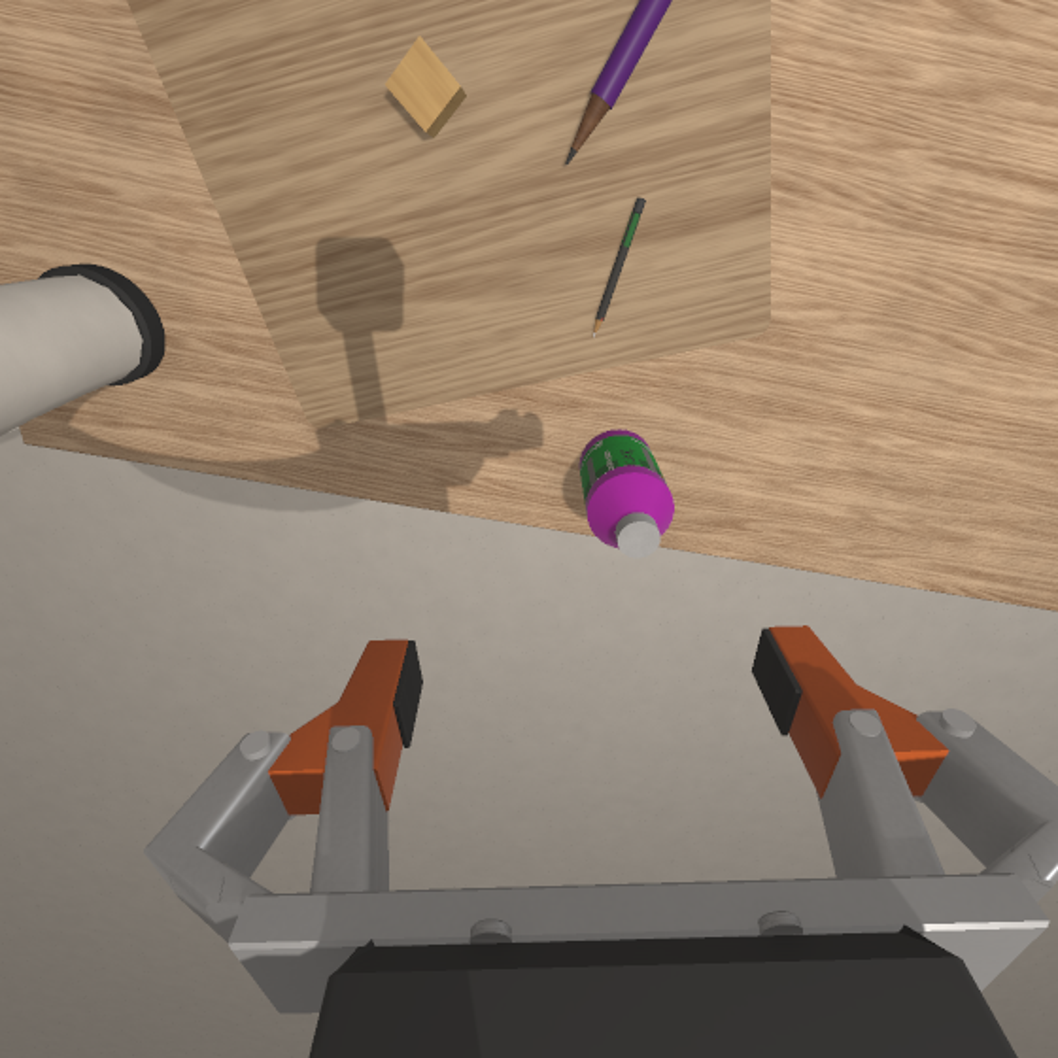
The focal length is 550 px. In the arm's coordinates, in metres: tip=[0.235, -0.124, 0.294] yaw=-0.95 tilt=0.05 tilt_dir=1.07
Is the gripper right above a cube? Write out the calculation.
Cube: at (426, 87)
Where the gripper would land: (551, 329)
Gap right in the picture ≈ -0.076 m
Gap up in the picture ≈ 0.152 m
Picture right, in the arm's axes = (cos(yaw), sin(yaw)) = (cos(-0.95), sin(-0.95)) = (0.582, -0.813)
Picture up, in the arm's axes = (-sin(yaw), cos(yaw)) = (0.813, 0.582)
Move = gap right · picture right + gap up · picture up = -0.076 · (0.582, -0.813) + 0.152 · (0.813, 0.582) = (0.079, 0.150) m
New position = tip + move = (0.235, -0.124) + (0.079, 0.150) = (0.314, 0.026) m
Distance to move = √(0.079² + 0.150²) = 0.170 m
Lined up (within 0.02 m)? 0.170 ≥ 0.02, so no
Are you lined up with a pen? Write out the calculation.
Pen: at (618, 261)
Where the gripper would land: (551, 329)
Gap right in the picture ≈ 0.051 m
Gap up in the picture ≈ 0.049 m
Picture right, in the arm's axes = (cos(yaw), sin(yaw)) = (cos(-0.95), sin(-0.95)) = (0.582, -0.813)
Picture up, in the arm's axes = (-sin(yaw), cos(yaw)) = (0.813, 0.582)
Move = gap right · picture right + gap up · picture up = 0.051 · (0.582, -0.813) + 0.049 · (0.813, 0.582) = (0.070, -0.013) m
New position = tip + move = (0.235, -0.124) + (0.070, -0.013) = (0.305, -0.137) m
Distance to move = √(0.070² + (-0.013)²) = 0.071 m
Lined up (within 0.02 m)? 0.071 ≥ 0.02, so no
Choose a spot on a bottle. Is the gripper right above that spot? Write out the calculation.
Bottle: at (624, 492)
Where the gripper would land: (551, 329)
Gap right in the picture ≈ 0.049 m
Gap up in the picture ≈ -0.097 m
Picture right, in the arm's axes = (cos(yaw), sin(yaw)) = (cos(-0.95), sin(-0.95)) = (0.582, -0.813)
Picture up, in the arm's axes = (-sin(yaw), cos(yaw)) = (0.813, 0.582)
Move = gap right · picture right + gap up · picture up = 0.049 · (0.582, -0.813) + (-0.097) · (0.813, 0.582) = (-0.050, -0.096) m
New position = tip + move = (0.235, -0.124) + (-0.050, -0.096) = (0.185, -0.220) m
Distance to move = √((-0.050)² + (-0.096)²) = 0.108 m
Lined up (within 0.02 m)? 0.108 ≥ 0.02, so no
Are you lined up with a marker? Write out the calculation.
Marker: at (620, 67)
Where the gripper would land: (551, 329)
Gap right in the picture ≈ 0.046 m
Gap up in the picture ≈ 0.160 m
Picture right, in the arm's axes = (cos(yaw), sin(yaw)) = (cos(-0.95), sin(-0.95)) = (0.582, -0.813)
Picture up, in the arm's axes = (-sin(yaw), cos(yaw)) = (0.813, 0.582)
Move = gap right · picture right + gap up · picture up = 0.046 · (0.582, -0.813) + 0.160 · (0.813, 0.582) = (0.157, 0.056) m
New position = tip + move = (0.235, -0.124) + (0.157, 0.056) = (0.392, -0.068) m
Distance to move = √(0.157² + 0.056²) = 0.167 m
Lined up (within 0.02 m)? 0.167 ≥ 0.02, so no
